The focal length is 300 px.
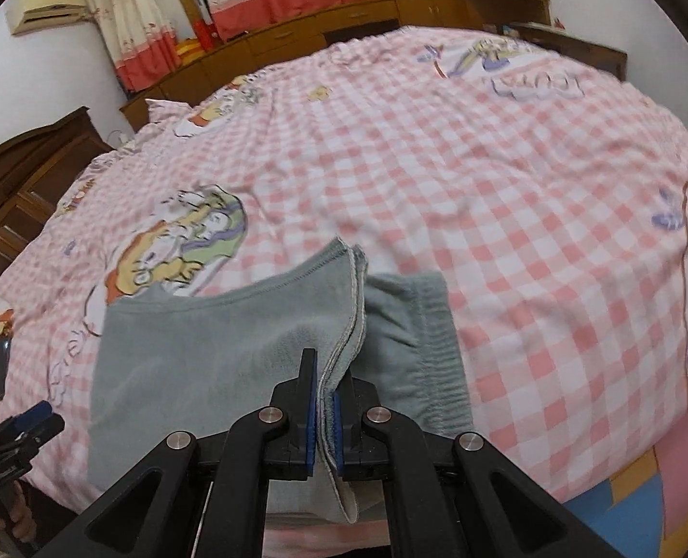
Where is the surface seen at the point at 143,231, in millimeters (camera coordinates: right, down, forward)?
(-341, -82, 420)

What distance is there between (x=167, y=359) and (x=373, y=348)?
0.138m

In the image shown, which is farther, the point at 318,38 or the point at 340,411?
the point at 318,38

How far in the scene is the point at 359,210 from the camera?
0.906 ft

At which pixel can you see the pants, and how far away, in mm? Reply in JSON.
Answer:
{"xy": [212, 356], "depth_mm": 161}

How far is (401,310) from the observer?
17.1 cm

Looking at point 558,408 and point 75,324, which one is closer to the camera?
point 558,408

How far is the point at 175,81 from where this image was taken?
5.217ft

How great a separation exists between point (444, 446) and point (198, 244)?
334 millimetres

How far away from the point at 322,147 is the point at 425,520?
400 millimetres

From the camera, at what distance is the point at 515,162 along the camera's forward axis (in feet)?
0.885

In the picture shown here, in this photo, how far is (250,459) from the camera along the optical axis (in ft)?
0.192

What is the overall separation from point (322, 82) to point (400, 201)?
459 mm

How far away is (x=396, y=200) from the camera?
0.877 feet

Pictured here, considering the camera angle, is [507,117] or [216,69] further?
[216,69]

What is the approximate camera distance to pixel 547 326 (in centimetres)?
16.0

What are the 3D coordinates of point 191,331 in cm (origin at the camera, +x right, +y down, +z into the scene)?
(-10.1, 3.5, 17.8)

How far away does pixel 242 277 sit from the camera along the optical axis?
27.4 centimetres
